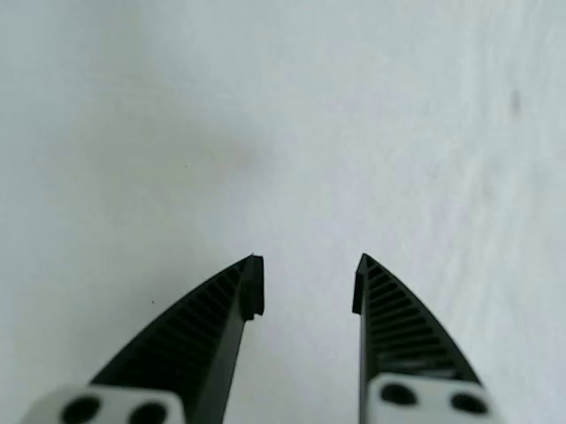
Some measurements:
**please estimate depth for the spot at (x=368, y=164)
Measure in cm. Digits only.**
20.0

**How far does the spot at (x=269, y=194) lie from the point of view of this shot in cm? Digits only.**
21.3

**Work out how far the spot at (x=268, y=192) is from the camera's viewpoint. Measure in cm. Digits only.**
21.3

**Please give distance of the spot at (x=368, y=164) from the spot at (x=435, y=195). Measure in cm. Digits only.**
3.5

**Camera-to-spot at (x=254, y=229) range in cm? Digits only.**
21.7

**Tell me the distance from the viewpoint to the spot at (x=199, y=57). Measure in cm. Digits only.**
21.7

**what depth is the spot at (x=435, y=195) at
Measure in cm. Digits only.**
19.3

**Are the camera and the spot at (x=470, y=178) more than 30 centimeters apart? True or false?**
False.

